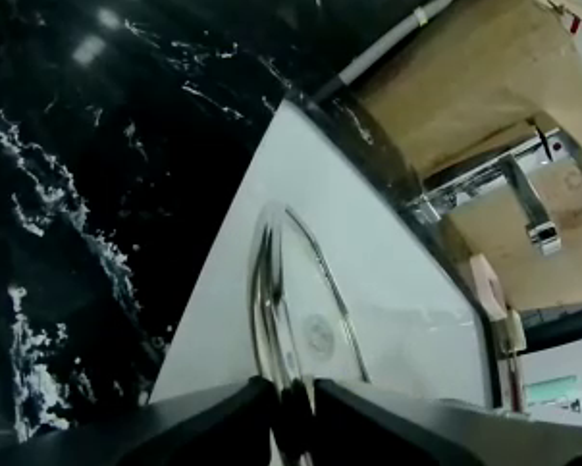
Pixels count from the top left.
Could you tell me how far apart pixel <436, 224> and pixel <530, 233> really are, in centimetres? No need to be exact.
13
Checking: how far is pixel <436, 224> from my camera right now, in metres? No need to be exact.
0.34
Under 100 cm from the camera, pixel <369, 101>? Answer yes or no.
yes
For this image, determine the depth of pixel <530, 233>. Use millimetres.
208
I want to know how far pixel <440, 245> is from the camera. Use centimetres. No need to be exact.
32
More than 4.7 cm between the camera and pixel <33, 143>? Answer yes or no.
yes
